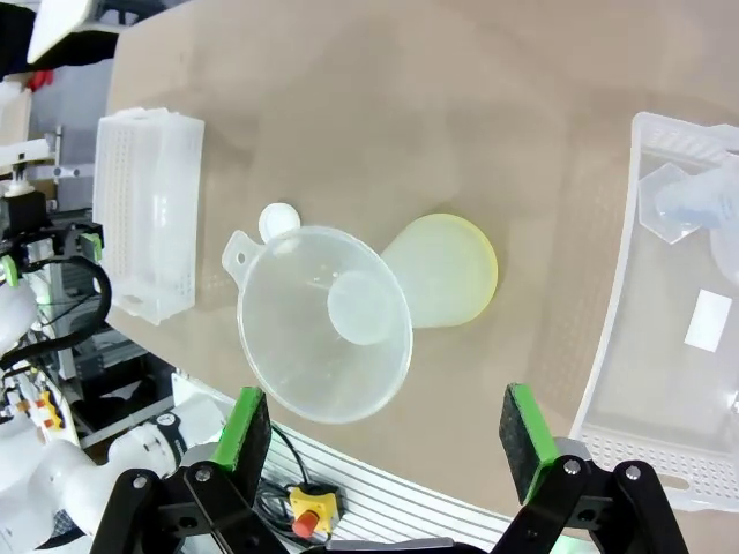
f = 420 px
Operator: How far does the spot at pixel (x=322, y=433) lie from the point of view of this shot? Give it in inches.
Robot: 20.0
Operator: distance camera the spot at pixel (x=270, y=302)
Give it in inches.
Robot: 9.1
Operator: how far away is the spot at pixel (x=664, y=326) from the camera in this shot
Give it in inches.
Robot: 11.9
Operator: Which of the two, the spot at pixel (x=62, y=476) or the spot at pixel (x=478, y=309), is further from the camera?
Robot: spot at pixel (x=62, y=476)
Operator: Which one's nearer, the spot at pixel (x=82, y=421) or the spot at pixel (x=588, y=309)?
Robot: spot at pixel (x=588, y=309)
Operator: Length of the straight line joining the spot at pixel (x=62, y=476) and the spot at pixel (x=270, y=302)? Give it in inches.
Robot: 24.2
